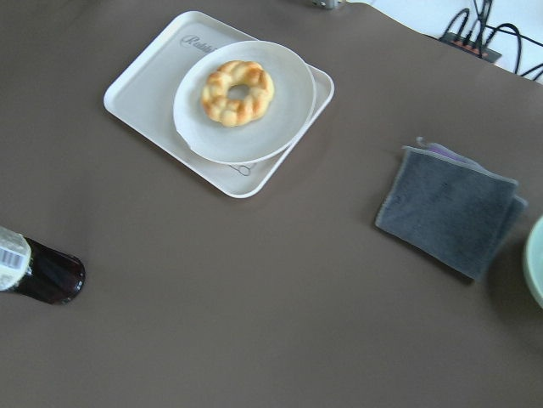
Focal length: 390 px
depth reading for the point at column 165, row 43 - 26.6 inches
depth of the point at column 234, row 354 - 17.1 inches
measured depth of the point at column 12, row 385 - 18.3 inches
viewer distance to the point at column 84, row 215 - 21.8 inches
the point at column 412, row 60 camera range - 21.9 inches
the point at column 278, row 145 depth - 20.3 inches
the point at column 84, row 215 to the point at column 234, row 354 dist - 11.6 inches
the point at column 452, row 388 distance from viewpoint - 15.0 inches
